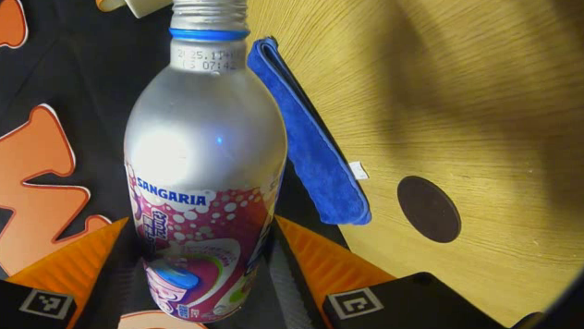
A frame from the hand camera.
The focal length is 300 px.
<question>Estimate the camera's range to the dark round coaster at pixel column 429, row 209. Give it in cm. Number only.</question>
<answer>26.5</answer>
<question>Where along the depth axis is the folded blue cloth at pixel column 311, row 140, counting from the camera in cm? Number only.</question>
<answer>39.8</answer>
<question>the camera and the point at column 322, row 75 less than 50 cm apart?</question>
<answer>yep</answer>
